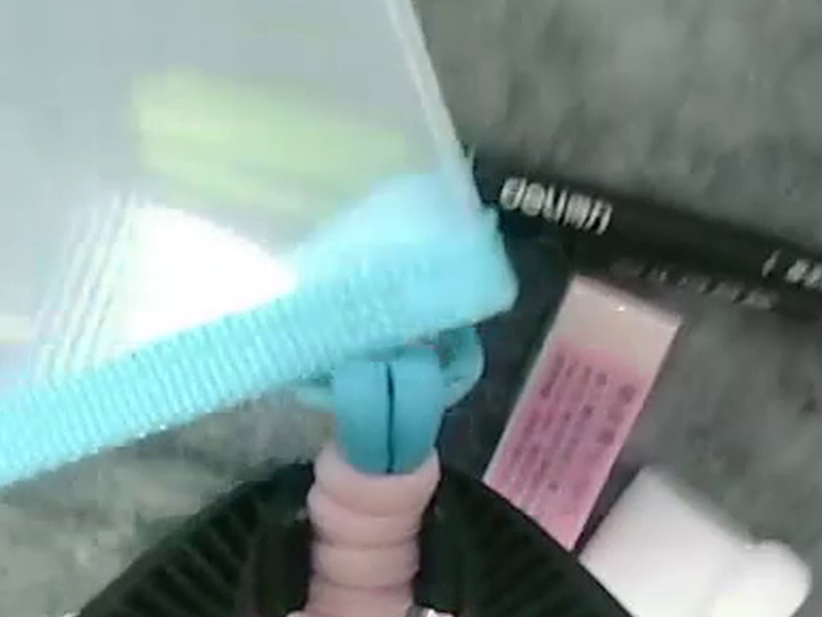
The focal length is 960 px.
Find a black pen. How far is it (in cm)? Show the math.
Location: (620, 237)
Opposite edges: (768, 309), (787, 239)
Span in pixels = √((787 − 768)² + (309 − 239)²) = 73 px
True span ≈ 1.1 cm
Distance = focal length × true span / span in pixels = 960 × 1.1 / 73 = 14.5 cm
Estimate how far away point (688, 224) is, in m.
0.146
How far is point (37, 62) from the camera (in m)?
0.149
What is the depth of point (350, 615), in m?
0.122
